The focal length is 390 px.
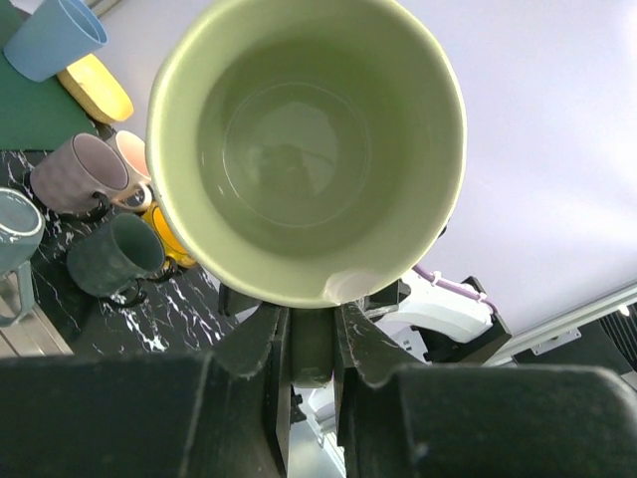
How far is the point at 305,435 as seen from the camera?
32.50 inches

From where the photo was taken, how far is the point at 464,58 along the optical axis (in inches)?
27.69

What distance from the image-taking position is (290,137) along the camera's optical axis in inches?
5.31

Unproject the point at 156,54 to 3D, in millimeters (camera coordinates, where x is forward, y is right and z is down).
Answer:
(776, -329, -381)

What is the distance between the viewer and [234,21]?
3.82 inches

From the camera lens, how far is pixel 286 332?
0.104 m

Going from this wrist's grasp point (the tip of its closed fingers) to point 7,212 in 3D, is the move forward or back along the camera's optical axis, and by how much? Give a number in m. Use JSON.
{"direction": "forward", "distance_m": 0.170}

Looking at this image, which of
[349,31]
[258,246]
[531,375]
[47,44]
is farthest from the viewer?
[47,44]

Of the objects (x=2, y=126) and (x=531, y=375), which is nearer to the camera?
(x=531, y=375)

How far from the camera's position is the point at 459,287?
46.7 centimetres

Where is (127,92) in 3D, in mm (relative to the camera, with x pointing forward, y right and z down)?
(799, -399, -313)

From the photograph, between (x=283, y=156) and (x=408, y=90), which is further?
(x=283, y=156)

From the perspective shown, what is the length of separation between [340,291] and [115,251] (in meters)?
0.426

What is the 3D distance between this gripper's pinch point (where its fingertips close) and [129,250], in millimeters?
436

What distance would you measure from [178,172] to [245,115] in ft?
0.118

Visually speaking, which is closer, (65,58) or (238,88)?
(238,88)

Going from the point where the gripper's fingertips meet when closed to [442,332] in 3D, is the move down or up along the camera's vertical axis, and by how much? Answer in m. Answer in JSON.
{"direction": "down", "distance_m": 0.091}

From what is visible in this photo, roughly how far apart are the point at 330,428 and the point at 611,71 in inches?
36.35

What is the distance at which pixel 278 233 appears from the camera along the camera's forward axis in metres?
0.136

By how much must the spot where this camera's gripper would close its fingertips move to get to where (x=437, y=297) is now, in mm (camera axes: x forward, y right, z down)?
(273, 130, 40)

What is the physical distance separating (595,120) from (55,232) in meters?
0.908

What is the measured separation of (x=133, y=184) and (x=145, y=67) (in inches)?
13.60

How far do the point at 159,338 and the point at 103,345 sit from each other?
0.103 meters

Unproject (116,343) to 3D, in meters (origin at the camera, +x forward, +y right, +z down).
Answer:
(0.500, -0.264, 0.130)

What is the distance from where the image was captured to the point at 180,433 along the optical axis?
35 millimetres

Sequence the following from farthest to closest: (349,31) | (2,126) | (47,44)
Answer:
(47,44) → (2,126) → (349,31)

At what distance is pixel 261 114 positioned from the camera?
0.131 metres
